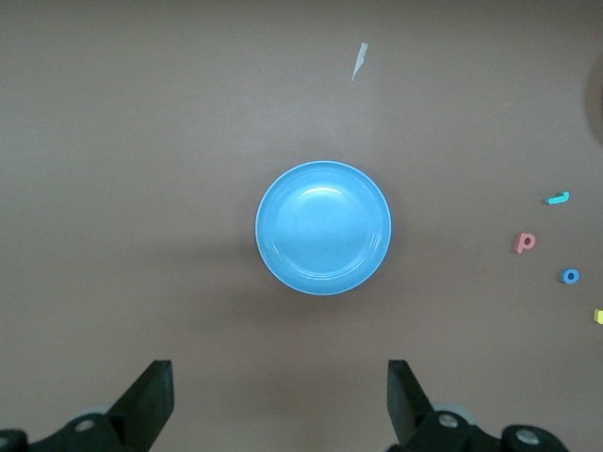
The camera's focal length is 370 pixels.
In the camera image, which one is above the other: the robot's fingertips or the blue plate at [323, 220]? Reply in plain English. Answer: The blue plate at [323, 220] appears above the robot's fingertips in the camera image.
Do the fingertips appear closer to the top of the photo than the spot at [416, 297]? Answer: No.
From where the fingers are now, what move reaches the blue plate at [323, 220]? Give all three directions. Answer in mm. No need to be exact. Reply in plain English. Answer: The end effector reaches the blue plate at [323, 220] with its fingertips after moving 38 millimetres right, 42 millimetres up and 386 millimetres forward.
